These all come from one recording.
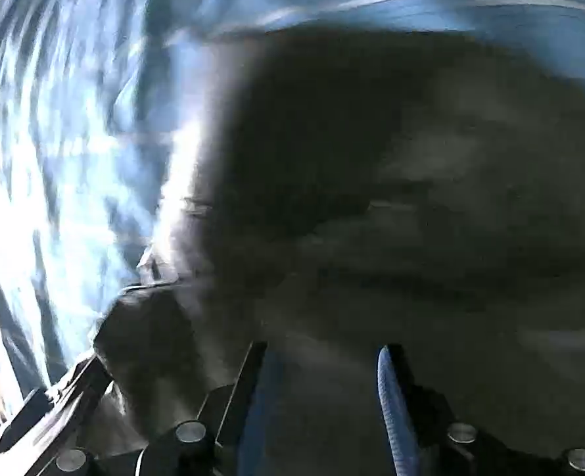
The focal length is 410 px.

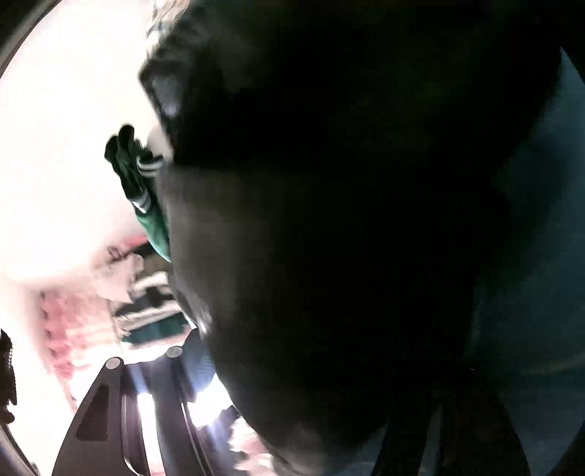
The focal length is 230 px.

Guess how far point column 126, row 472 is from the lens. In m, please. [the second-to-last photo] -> 0.072m
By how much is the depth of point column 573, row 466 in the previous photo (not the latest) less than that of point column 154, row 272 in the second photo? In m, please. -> 1.571m
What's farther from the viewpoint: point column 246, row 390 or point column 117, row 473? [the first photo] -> Point column 246, row 390
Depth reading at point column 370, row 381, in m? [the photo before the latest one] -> 0.132m
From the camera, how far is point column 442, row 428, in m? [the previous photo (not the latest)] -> 0.077m
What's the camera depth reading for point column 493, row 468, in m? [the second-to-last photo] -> 0.062m
